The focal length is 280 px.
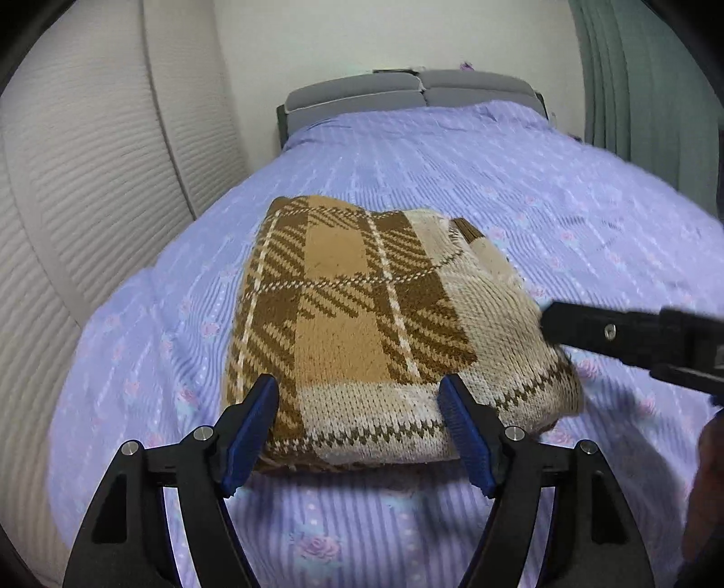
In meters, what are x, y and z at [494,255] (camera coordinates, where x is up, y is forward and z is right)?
(0.038, 0.185, 0.101)

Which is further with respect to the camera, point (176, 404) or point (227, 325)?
point (227, 325)

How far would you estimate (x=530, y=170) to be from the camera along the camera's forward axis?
0.432 m

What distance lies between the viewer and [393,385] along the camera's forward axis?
0.114m

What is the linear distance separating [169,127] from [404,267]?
1574 mm

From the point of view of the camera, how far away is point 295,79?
1481 millimetres

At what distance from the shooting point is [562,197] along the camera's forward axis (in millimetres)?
322

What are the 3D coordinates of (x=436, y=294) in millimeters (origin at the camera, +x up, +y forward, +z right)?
(7, 143, 42)

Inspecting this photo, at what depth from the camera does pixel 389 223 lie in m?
0.216

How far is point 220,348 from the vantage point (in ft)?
0.719

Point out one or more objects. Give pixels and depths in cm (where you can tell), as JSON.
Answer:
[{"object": "folded knit sweater", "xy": [362, 317], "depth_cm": 14.5}, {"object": "grey headboard", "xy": [407, 91], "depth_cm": 136.5}, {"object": "purple flowered bedspread", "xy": [498, 181], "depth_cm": 39.2}, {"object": "green curtain", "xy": [643, 91]}]

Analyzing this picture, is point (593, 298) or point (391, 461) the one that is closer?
point (391, 461)

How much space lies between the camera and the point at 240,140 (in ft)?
5.828

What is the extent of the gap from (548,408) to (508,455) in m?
0.049

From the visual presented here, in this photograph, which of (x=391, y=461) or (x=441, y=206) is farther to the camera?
(x=441, y=206)

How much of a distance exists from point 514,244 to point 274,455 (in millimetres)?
280

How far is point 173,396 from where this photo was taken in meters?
0.186

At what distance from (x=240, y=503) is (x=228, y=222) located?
18.10 inches
